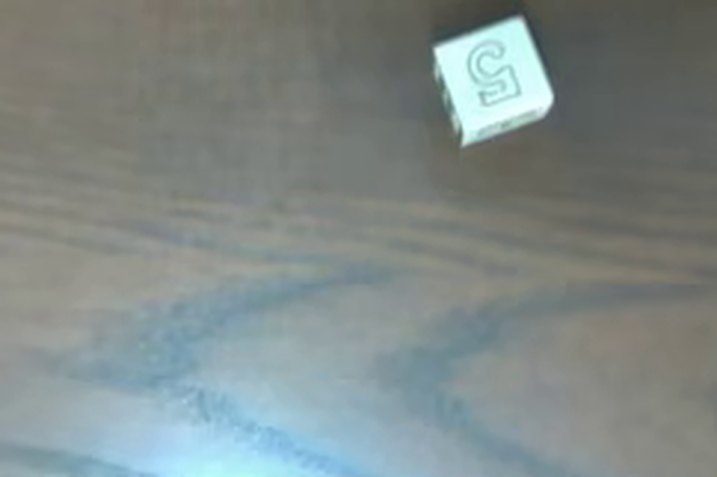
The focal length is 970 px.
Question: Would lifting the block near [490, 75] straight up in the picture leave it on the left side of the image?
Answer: no

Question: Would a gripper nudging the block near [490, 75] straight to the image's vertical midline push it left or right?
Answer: left

